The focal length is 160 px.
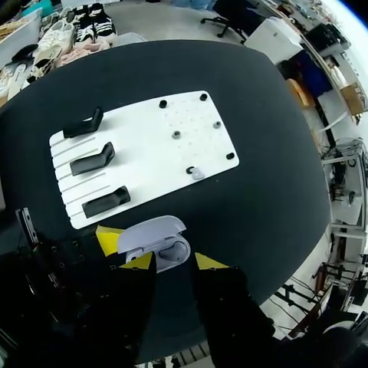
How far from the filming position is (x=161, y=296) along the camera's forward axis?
9.02 inches

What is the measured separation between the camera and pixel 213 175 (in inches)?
10.79

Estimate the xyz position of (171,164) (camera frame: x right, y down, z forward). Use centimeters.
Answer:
(-1.9, -3.0, 24.6)

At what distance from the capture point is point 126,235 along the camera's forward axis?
0.312 ft

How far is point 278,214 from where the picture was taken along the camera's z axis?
0.32 metres

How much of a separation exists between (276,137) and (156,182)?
305 mm

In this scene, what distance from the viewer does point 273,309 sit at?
1117 mm

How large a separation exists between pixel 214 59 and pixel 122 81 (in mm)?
235

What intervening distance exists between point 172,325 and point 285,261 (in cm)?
31.2

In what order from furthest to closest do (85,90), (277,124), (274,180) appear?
(277,124), (274,180), (85,90)

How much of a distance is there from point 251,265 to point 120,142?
0.34 meters

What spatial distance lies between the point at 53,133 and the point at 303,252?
66.2cm

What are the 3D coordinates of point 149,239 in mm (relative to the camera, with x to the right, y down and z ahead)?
(-21, 35, 95)

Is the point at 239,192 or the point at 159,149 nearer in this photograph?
the point at 159,149

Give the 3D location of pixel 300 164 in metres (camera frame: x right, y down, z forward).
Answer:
(0.320, -0.058, 0.360)

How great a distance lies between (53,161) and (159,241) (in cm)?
22.3

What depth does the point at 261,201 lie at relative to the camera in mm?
303

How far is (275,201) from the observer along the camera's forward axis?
0.32m

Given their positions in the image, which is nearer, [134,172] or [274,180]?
[134,172]

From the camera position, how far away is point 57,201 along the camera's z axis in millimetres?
195

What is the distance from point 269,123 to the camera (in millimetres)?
334

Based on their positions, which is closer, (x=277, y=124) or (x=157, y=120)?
(x=157, y=120)

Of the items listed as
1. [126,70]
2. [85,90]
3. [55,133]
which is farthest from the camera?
[126,70]
